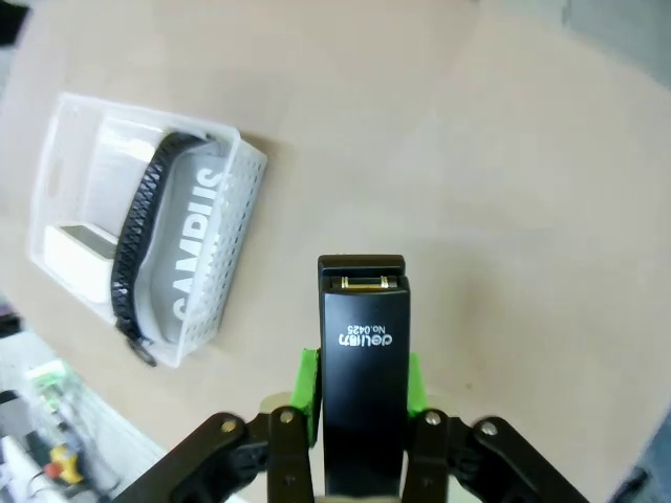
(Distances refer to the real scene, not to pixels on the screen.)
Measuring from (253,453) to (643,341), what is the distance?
0.320 meters

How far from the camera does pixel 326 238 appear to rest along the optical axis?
1.062ft

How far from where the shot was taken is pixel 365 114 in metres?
0.308

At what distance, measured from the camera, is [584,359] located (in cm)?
26.1

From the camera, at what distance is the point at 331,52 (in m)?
0.314

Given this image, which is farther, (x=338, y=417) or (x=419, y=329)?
(x=419, y=329)

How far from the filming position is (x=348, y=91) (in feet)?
1.021

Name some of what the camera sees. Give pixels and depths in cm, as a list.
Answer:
- small black stapler [364,367]: 11.0 cm

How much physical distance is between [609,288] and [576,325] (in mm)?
42

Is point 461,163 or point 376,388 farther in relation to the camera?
point 461,163

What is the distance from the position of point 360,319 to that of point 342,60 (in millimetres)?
283

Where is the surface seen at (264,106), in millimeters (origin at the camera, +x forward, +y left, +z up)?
(337, 61, 149)

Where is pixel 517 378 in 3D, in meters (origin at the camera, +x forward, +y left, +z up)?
(0.282, -0.156, -0.096)

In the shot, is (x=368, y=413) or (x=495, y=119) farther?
(x=495, y=119)

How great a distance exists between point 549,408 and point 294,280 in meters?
0.253

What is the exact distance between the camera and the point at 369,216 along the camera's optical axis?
311 millimetres

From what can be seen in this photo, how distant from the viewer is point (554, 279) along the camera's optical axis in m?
0.268

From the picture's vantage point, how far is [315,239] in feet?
1.073
